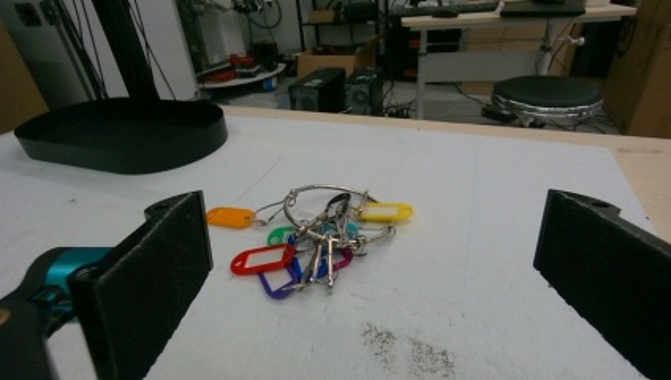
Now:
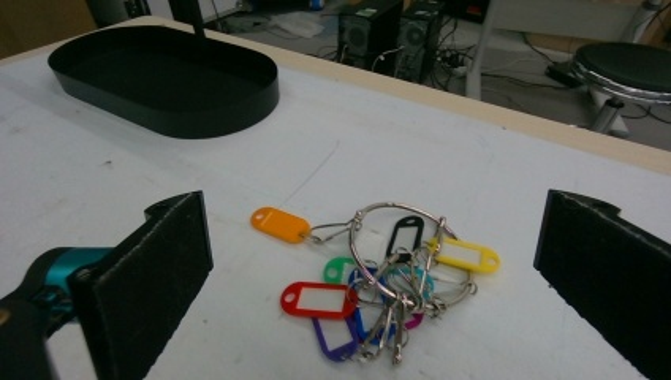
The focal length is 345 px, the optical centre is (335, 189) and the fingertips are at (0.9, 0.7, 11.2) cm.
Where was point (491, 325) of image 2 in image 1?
[410, 254]
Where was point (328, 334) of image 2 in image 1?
[272, 281]
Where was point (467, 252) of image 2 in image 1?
[387, 209]
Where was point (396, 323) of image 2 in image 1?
[326, 258]
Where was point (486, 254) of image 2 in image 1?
[403, 207]
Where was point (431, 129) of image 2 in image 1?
[357, 137]
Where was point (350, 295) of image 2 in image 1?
[288, 248]
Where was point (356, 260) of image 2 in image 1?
[290, 219]
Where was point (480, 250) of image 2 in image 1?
[398, 206]
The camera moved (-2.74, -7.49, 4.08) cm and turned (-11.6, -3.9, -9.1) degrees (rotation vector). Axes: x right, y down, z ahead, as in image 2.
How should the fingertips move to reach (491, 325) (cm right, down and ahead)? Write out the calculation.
Match in image 1: (410, 254)
Lens distortion: small
With the camera's turn undone = (410, 254) rotated by (11.6, 3.9, 9.1) degrees = (427, 197)
Parallax in y = 197 - 325 = -128 px
Pixels from centre = 197 - 189 = 8 px
Depth = (focal length * move down - pixels from centre * move ahead) / parallax = (345 * (-7.49) - 8 * 4.08) / (-128) = (-2584.05 - 32.64) / (-128) = -2616.69 / (-128) = 20.4 cm
Right of the camera = (x - centre x) * depth / focal length = (491 - 335) * 20.4 / 345 = 9.2 cm
Down from the camera = (y - centre y) * depth / focal length = (325 - 189) * 20.4 / 345 = 8.0 cm
Offset = (right, down, depth) - fingertips = (9.2, 8.0, 20.4) - (0.9, 0.7, 11.2) = (8.3, 7.3, 9.2) cm
Would the fingertips close on that exact spot? no
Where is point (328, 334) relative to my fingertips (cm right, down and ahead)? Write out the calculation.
Match in image 1: (272, 281)
Lens distortion: small
With the camera's turn undone = (272, 281) rotated by (11.6, 3.9, 9.1) degrees = (290, 200)
Parallax in y = 200 - 334 = -134 px
Pixels from centre = 200 - 189 = 11 px
Depth = (focal length * move down - pixels from centre * move ahead) / parallax = (345 * (-7.49) - 11 * 4.08) / (-134) = (-2584.05 - 44.88) / (-134) = -2628.93 / (-134) = 19.6 cm
Right of the camera = (x - centre x) * depth / focal length = (328 - 335) * 19.6 / 345 = -0.4 cm
Down from the camera = (y - centre y) * depth / focal length = (334 - 189) * 19.6 / 345 = 8.2 cm
Offset = (right, down, depth) - fingertips = (-0.4, 8.2, 19.6) - (0.9, 0.7, 11.2) = (-1.3, 7.5, 8.4) cm
Would the fingertips close on that exact spot? no
